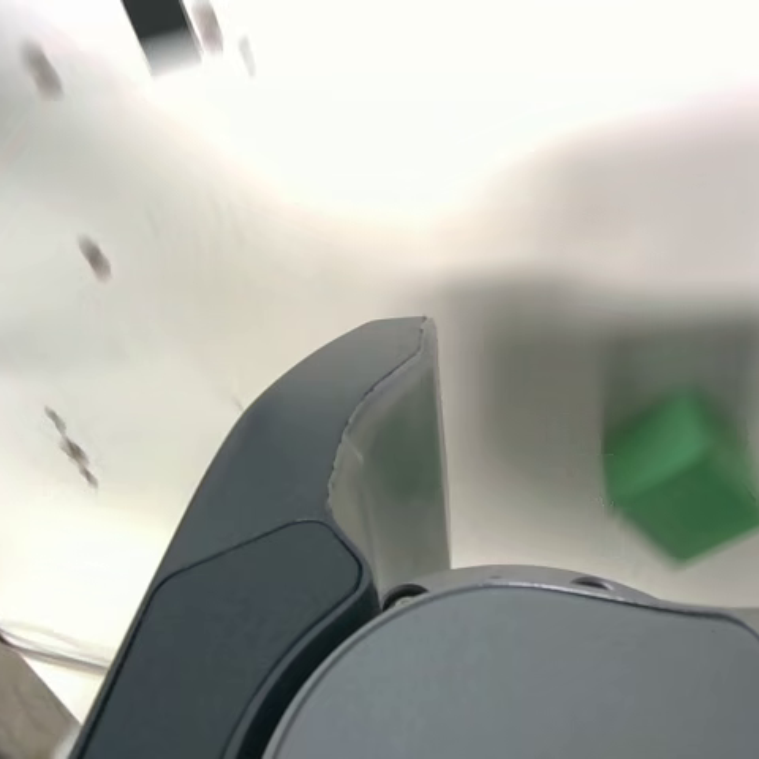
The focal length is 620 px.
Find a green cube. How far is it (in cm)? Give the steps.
Position in the image: (680, 478)
Endpoints: (645, 410), (713, 547)
Apparent size = √((713 − 645)² + (547 − 410)²) = 153 px
Physical size ≈ 5.4 cm
Distance = focal length × physical size ÷ apparent size = 620 × 5.4 ÷ 153 = 21.9 cm
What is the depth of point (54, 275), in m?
0.249
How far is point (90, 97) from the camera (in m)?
0.206
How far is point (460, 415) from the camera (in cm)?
25.1
